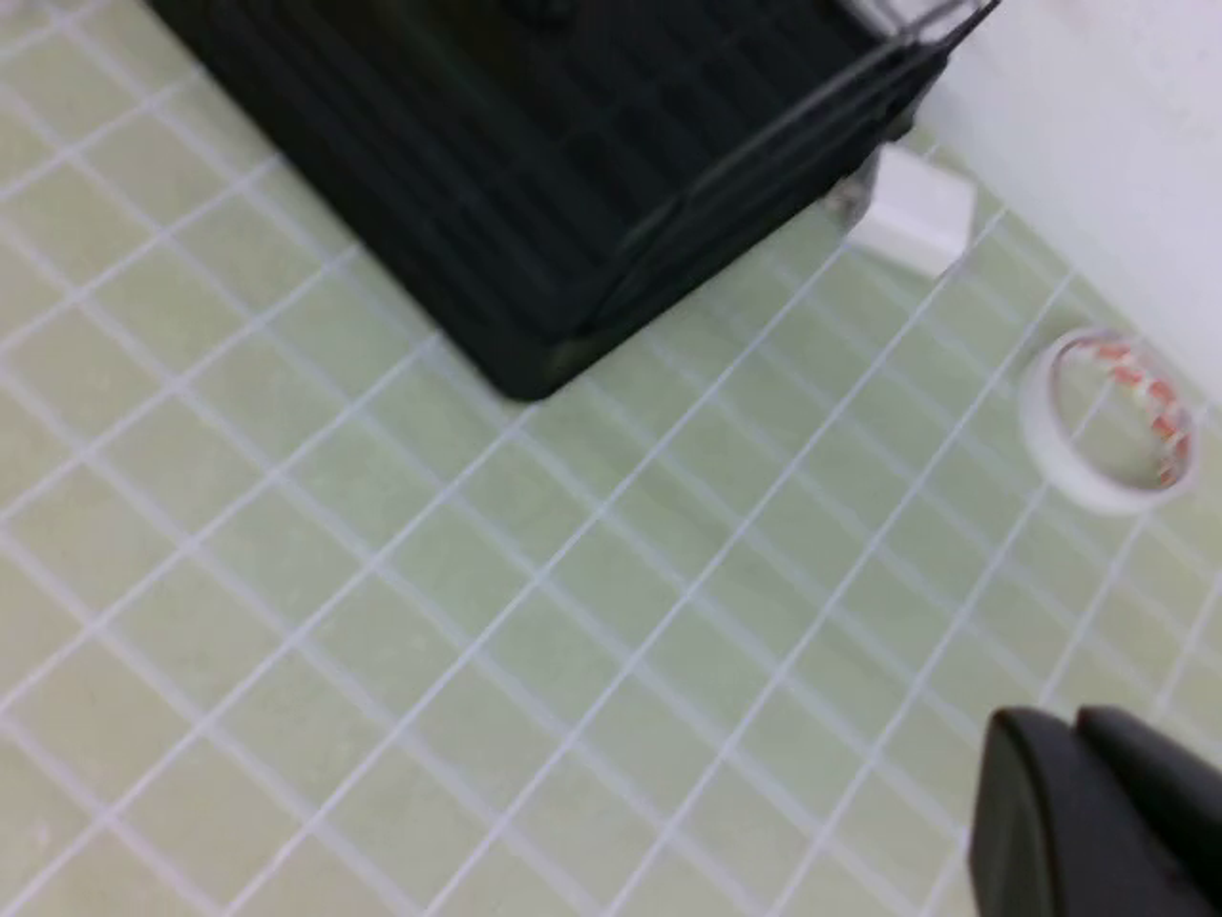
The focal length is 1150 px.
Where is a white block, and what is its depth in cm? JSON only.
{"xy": [913, 211], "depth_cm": 56.6}
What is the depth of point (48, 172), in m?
0.440
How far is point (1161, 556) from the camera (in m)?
0.568
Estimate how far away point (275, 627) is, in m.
0.408
